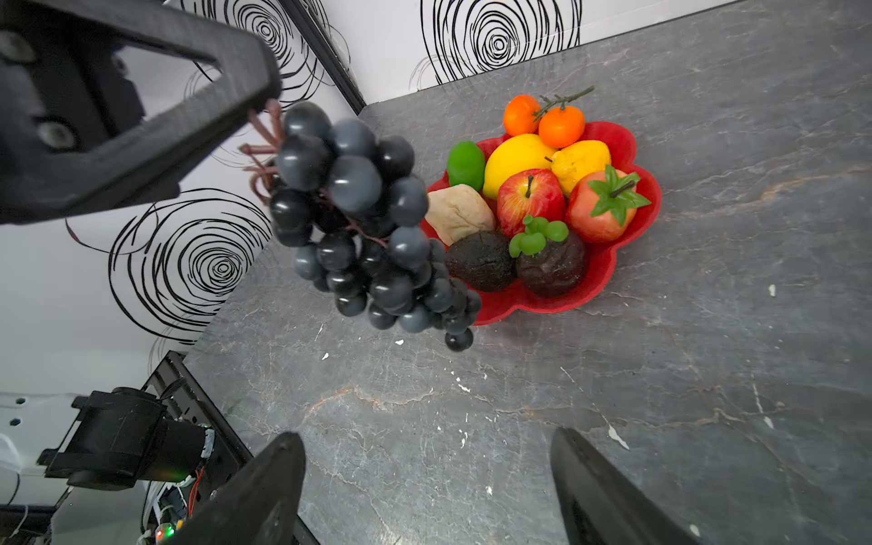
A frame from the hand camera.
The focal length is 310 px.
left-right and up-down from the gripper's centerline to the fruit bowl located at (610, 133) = right by 0.19 meters, then up by 0.07 meters
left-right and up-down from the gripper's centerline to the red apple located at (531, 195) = right by 0.10 meters, then up by 0.02 meters
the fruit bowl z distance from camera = 0.31 meters
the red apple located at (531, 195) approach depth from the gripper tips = 0.22 meters
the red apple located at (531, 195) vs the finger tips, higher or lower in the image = higher
